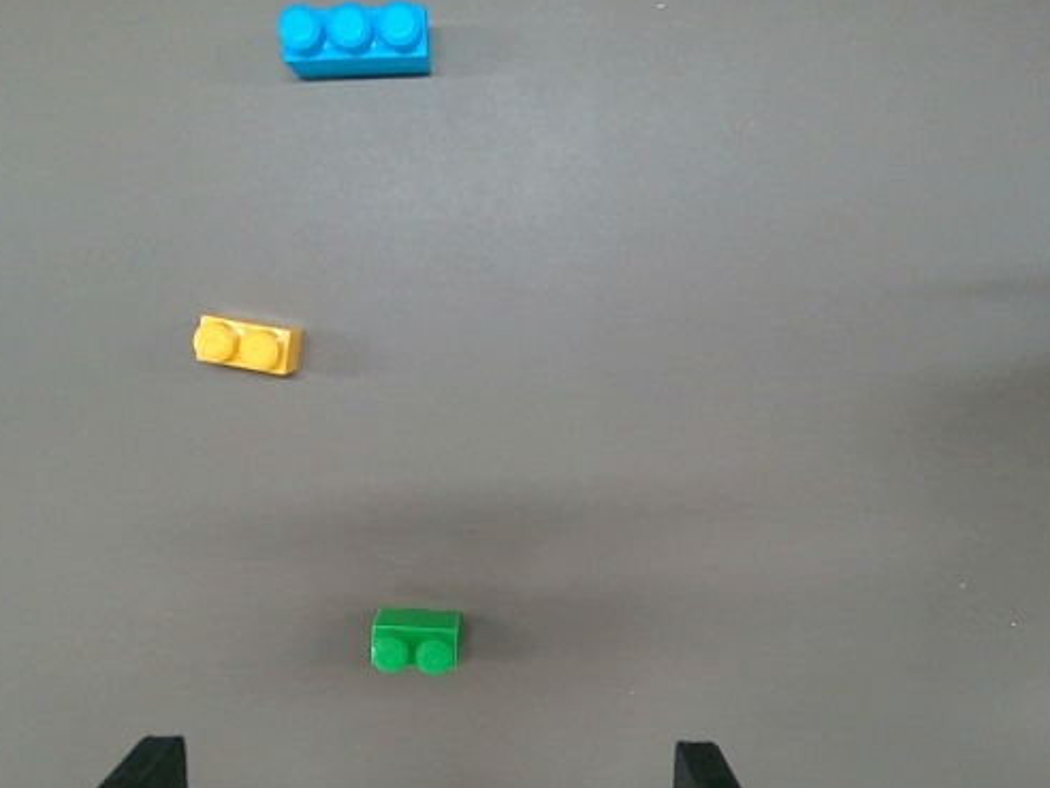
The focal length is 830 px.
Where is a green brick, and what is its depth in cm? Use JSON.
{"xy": [417, 641], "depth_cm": 59.7}
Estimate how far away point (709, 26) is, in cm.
56.6
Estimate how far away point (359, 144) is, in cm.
58.0
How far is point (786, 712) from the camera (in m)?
0.65
